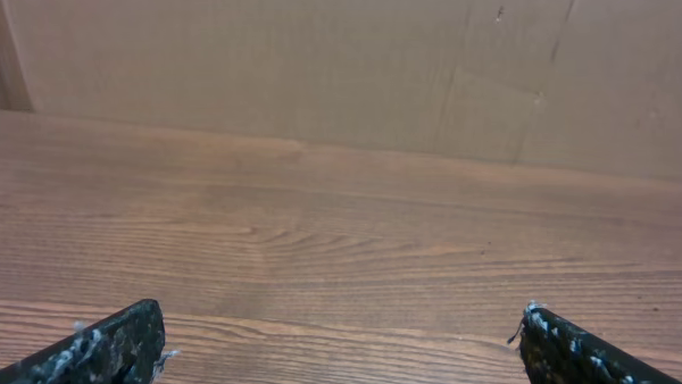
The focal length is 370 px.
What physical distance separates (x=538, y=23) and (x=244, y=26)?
1.414 feet

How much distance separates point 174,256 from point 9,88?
19.70 inches

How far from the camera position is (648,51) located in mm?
545

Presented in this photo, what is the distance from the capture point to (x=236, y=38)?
1.813 ft

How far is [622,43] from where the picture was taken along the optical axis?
0.541 m

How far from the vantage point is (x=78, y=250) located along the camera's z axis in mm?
345

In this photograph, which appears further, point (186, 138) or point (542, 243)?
point (186, 138)

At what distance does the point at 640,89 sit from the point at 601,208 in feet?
0.714

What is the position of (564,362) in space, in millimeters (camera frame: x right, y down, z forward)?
(48, 37, 77)

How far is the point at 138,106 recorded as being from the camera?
1.979 ft

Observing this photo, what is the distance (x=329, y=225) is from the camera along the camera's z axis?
42.1 centimetres

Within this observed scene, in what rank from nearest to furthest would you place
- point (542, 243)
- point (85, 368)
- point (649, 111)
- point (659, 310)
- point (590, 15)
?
point (85, 368)
point (659, 310)
point (542, 243)
point (590, 15)
point (649, 111)

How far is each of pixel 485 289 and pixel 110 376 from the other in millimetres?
339

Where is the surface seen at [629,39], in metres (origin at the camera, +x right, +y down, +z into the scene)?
(0.431, -0.229, 0.538)

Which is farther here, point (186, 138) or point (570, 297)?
point (186, 138)

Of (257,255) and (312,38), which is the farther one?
(312,38)

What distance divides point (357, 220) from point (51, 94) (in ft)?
1.797

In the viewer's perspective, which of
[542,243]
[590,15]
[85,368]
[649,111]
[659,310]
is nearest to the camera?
[85,368]

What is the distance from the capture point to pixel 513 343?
0.300m

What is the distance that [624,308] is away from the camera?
13.73 inches

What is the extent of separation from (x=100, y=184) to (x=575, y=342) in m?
0.505

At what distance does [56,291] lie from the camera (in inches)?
11.89

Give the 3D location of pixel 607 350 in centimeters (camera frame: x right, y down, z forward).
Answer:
(5.0, 3.0, 6.8)
